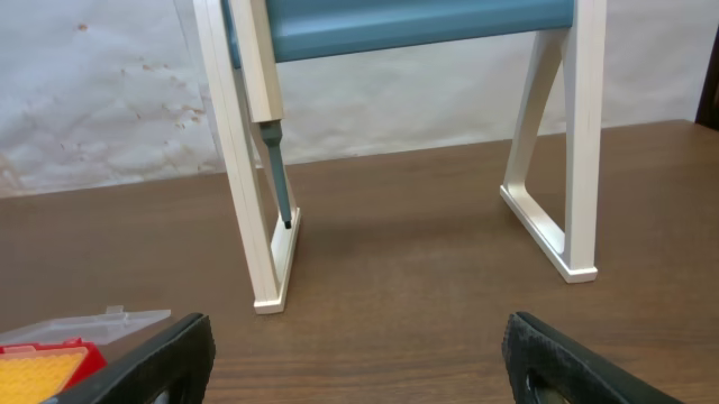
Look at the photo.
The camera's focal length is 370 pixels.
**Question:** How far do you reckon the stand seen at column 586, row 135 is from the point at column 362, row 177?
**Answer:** Close to 31.9 cm.

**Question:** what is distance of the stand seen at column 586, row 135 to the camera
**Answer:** Depth: 29.1 cm.

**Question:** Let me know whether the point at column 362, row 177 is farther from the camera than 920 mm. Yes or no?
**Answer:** no

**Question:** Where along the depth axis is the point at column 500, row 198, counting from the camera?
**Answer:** Looks like 46.6 cm.

